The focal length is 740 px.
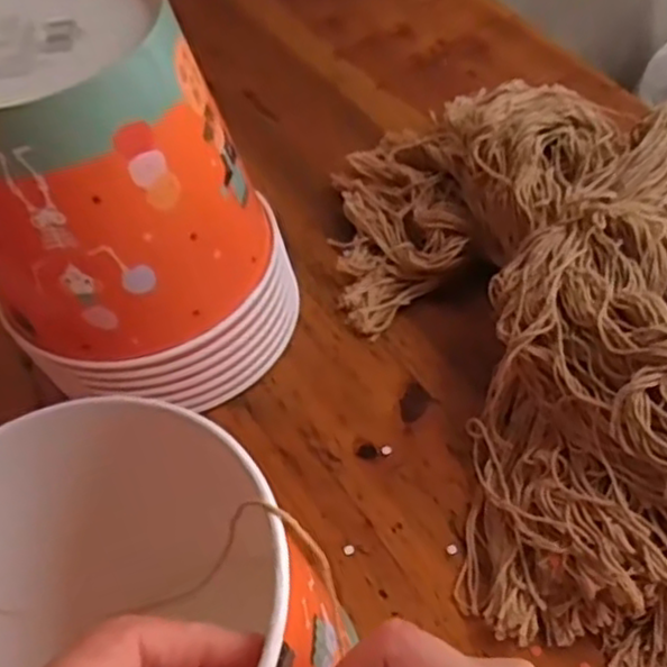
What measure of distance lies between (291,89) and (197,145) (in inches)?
11.30

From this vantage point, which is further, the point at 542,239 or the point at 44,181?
the point at 542,239

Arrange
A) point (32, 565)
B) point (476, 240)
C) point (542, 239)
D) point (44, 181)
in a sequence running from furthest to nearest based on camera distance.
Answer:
point (476, 240)
point (542, 239)
point (44, 181)
point (32, 565)

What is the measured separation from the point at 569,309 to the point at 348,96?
31.9 centimetres

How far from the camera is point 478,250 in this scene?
0.498 m

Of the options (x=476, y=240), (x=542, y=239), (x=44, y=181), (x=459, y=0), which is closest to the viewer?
(x=44, y=181)

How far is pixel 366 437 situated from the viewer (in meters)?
0.436

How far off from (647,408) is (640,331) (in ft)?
0.143

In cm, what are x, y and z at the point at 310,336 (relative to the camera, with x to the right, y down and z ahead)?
(-1.1, 0.6, 49.3)

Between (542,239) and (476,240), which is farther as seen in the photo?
(476,240)

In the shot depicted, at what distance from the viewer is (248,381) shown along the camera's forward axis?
47.8 centimetres

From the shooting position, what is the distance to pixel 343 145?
0.615m

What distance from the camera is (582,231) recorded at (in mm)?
423

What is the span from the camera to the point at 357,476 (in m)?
0.420

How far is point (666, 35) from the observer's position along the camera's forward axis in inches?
48.45

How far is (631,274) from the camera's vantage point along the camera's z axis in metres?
0.398

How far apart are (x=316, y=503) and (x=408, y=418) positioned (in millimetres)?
75

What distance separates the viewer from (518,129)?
0.480m

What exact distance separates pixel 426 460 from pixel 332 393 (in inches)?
2.96

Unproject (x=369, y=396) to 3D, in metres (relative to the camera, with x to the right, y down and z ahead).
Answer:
(0.024, 0.040, 0.454)

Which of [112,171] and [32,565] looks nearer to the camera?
[32,565]

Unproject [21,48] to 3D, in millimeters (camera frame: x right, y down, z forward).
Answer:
(-132, -118, 399)

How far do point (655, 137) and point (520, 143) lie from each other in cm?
7.9
